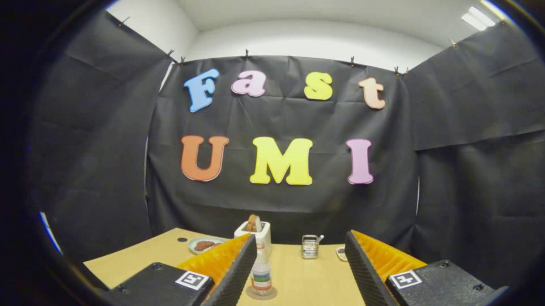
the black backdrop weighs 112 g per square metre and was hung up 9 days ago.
Input: distance from camera to point (328, 83) in centimetres? Just the number.
Output: 117.3
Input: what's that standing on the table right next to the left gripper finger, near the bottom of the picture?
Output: a small white bottle with a label
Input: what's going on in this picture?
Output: a two-fingered gripper with orange pads is over a light-coloured table with a bottle, a white toaster-like holder and a few other small items, in front of a black backdrop with colourful letters spelling "Fast UMI".
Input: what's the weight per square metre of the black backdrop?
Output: 112 g per square metre
